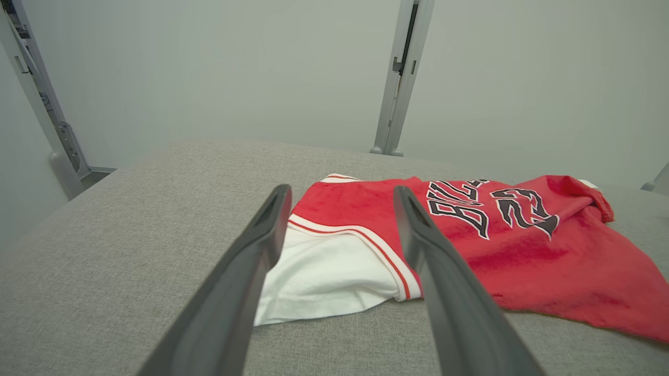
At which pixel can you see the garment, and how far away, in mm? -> (522, 250), 251 millimeters
